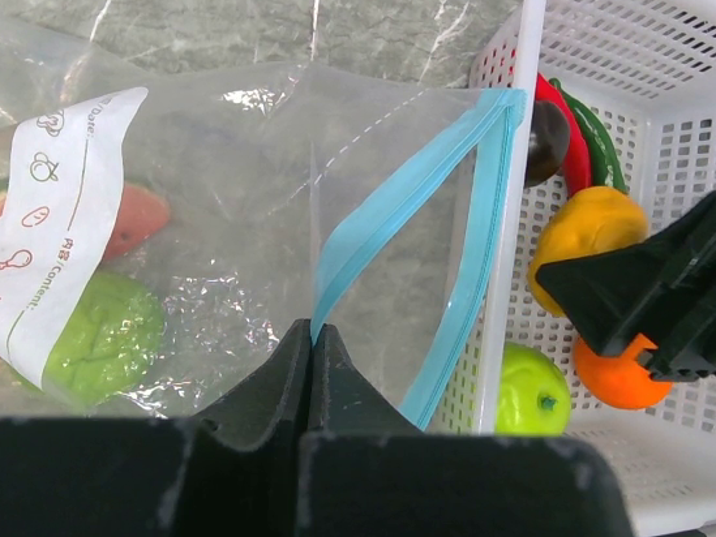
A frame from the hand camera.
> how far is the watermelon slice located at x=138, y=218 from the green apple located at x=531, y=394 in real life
257 millimetres.
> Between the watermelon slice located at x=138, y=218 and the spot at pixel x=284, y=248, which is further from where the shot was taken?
The spot at pixel x=284, y=248.
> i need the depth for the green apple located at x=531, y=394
319 millimetres.
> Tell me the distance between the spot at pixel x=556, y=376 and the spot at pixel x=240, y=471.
323 millimetres.
